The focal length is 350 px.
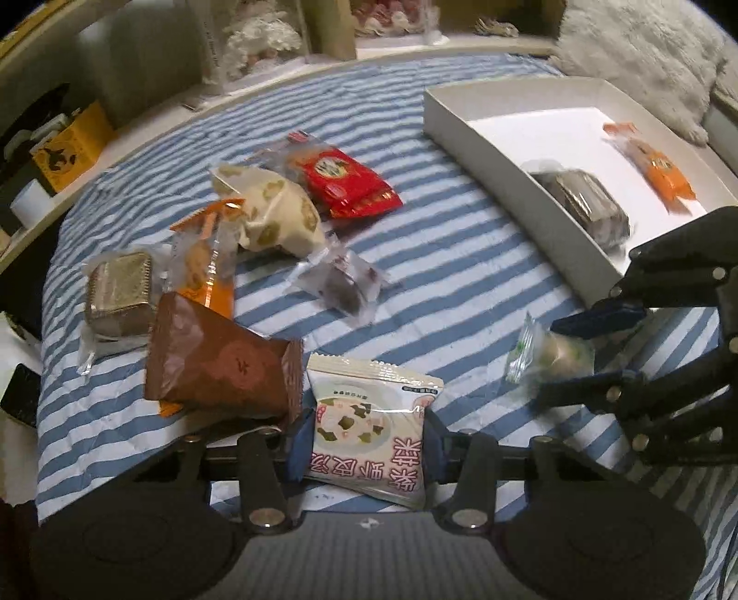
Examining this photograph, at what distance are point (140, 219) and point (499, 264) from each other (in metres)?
0.304

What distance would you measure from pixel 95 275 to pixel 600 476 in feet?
0.936

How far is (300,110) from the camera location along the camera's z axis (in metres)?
0.320

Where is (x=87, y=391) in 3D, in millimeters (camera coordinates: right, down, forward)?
(-188, 37, 173)

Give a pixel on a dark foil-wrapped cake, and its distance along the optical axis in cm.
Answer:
(586,203), 20.3 cm

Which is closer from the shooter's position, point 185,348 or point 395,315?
point 185,348

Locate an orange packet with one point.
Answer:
(655,166)

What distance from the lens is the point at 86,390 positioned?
173 mm

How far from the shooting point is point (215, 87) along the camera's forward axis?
0.369 m

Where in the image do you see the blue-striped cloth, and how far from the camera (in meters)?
(461, 259), 0.224 meters

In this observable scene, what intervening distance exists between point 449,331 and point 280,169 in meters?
0.181

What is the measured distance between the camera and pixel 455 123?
242mm

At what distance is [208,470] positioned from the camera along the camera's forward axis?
85 mm

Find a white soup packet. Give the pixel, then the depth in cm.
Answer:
(369, 434), 14.2 cm

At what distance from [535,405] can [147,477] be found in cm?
18.1

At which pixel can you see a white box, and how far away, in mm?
(507, 139), 290 mm

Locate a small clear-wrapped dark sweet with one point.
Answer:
(343, 282)

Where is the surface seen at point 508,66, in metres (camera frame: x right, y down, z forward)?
(0.219, -0.420, 0.379)

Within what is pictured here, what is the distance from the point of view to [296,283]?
0.678 feet

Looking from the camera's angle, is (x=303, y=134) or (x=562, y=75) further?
(x=562, y=75)

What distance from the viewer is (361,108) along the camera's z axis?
31.1 cm

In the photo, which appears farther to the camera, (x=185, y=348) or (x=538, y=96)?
(x=538, y=96)

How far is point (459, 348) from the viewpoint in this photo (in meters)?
0.192
